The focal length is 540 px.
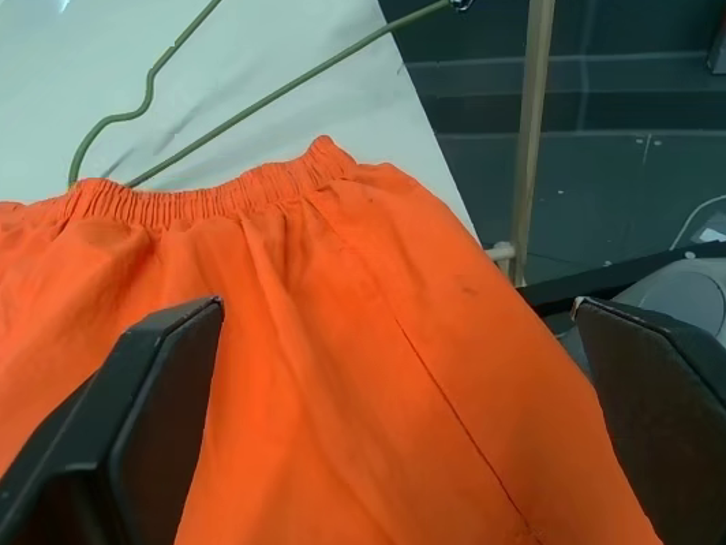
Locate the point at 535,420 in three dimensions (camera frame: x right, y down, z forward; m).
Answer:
(0.052, 0.045, 0.165)

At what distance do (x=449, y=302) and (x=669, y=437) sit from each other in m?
0.12

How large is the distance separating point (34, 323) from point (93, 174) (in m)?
0.18

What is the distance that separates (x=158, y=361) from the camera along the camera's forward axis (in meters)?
0.07

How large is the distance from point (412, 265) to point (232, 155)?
0.18m

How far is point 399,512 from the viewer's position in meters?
0.16

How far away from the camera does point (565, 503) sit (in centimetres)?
14.5

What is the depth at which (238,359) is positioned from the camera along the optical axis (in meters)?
0.19

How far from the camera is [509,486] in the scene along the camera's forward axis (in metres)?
0.16

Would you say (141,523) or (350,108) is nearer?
(141,523)

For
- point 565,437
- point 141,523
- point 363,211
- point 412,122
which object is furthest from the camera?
point 412,122

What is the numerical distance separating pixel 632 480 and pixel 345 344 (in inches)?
4.66

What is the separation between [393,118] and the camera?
338 mm

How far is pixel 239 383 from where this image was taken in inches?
7.36

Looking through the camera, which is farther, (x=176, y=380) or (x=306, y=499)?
(x=306, y=499)

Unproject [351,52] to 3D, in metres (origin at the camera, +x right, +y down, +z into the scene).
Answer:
(-0.009, -0.161, 0.400)

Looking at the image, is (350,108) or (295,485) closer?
(295,485)

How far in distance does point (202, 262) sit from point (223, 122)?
180 millimetres

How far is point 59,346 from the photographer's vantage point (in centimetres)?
18.7

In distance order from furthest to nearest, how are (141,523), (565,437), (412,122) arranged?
(412,122)
(565,437)
(141,523)

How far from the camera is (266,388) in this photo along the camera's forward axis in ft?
0.61

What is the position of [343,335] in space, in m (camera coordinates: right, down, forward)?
(-0.007, 0.023, 0.197)

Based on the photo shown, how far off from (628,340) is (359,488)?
0.10 metres
